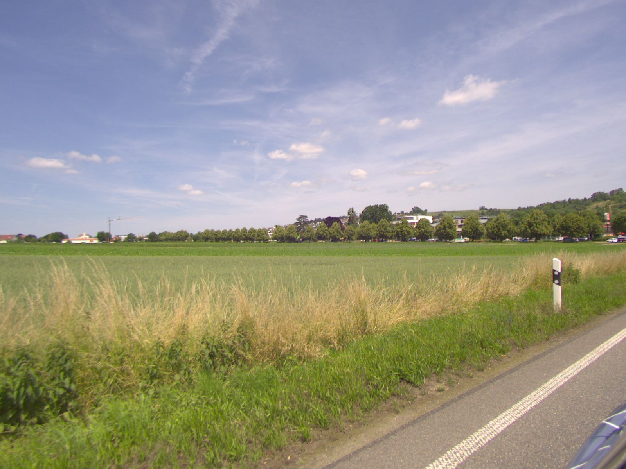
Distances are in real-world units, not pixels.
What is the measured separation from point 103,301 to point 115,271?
9.34 m

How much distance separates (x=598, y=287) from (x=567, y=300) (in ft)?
9.42

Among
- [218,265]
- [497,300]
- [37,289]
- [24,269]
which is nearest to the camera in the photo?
[497,300]

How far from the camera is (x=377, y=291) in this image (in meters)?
9.08

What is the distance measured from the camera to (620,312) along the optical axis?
7461 millimetres

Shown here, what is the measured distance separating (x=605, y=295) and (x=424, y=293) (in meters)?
3.79

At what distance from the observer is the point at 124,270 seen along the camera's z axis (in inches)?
651

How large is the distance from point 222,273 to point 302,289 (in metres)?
6.73

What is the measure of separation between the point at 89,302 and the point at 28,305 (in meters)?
1.26

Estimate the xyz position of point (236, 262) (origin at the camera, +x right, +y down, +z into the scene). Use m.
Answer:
(-4.15, 1.48, 20.82)

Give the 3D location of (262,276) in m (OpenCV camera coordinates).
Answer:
(-1.81, 1.44, 13.83)

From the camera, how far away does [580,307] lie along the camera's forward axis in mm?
7511

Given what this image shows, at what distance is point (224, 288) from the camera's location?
1056 centimetres

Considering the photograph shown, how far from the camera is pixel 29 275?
13.5m

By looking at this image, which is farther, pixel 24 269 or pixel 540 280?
pixel 24 269

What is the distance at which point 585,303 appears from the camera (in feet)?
25.8

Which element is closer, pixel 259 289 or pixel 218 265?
pixel 259 289

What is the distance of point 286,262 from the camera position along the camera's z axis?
73.8ft

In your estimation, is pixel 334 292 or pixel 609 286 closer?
pixel 334 292

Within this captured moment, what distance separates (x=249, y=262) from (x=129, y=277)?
8.49m

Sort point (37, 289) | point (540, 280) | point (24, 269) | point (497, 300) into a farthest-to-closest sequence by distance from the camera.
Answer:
point (24, 269) → point (37, 289) → point (540, 280) → point (497, 300)

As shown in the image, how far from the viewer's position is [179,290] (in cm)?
997

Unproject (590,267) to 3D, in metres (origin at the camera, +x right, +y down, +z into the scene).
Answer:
(9.12, 1.07, 13.08)
